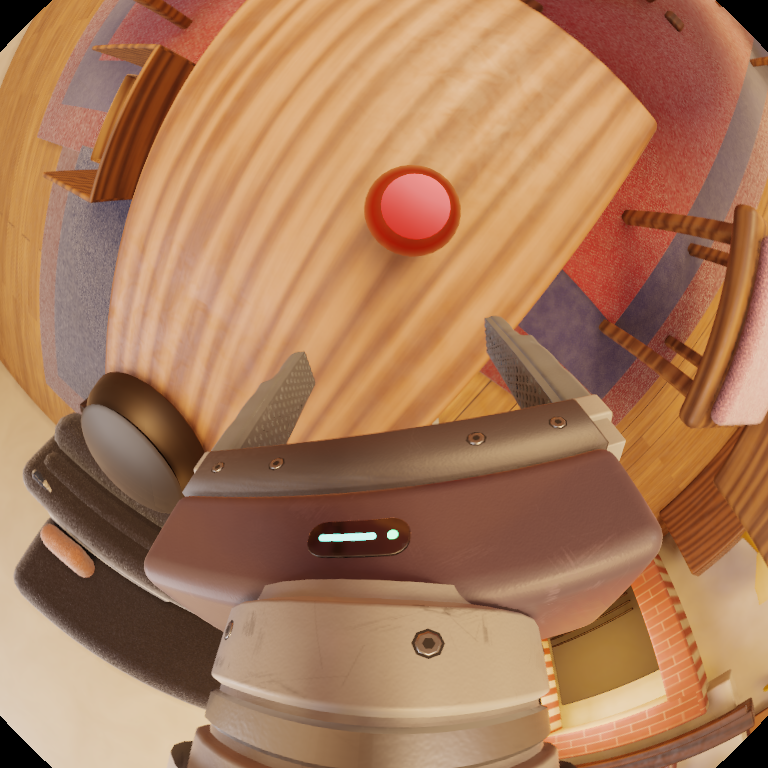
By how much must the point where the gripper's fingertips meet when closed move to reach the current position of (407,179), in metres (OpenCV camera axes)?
(0.007, -0.107, -0.024)

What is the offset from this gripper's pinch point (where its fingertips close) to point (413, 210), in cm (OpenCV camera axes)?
(1.1, -8.9, -1.4)

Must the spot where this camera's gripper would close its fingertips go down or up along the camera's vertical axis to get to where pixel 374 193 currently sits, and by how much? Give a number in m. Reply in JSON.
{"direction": "up", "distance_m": 0.118}

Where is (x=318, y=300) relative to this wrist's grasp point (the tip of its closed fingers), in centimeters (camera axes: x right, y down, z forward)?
(-9.2, -8.8, 19.6)

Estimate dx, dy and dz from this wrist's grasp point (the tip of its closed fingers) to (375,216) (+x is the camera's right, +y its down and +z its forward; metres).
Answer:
(-0.013, -0.100, 0.012)

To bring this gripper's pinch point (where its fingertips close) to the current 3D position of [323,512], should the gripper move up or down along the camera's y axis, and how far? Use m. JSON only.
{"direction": "down", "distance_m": 0.046}

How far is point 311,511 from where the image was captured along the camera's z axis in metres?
0.057

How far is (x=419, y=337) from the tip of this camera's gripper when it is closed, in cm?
22.2

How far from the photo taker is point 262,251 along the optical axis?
1.146 feet

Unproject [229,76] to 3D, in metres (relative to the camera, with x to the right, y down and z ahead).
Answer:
(-0.206, -0.409, 0.219)

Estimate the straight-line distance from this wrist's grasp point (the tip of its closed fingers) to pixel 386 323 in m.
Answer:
0.216

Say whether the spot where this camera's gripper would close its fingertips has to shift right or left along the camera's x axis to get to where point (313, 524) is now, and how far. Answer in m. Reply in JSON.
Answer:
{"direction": "left", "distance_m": 0.021}

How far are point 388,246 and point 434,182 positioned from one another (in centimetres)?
6.9

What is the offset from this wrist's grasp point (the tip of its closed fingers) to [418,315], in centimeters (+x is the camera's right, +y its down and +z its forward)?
(3.7, -6.8, 20.0)

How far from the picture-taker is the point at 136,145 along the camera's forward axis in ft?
1.358

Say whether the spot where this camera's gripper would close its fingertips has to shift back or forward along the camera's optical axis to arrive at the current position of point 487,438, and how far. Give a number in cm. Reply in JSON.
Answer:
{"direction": "back", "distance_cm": 11.8}

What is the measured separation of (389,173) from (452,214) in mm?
57

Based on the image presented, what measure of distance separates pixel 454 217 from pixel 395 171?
0.183 feet

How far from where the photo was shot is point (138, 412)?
16.62 inches

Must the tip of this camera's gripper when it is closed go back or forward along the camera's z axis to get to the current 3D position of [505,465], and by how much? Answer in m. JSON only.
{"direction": "back", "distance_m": 0.127}
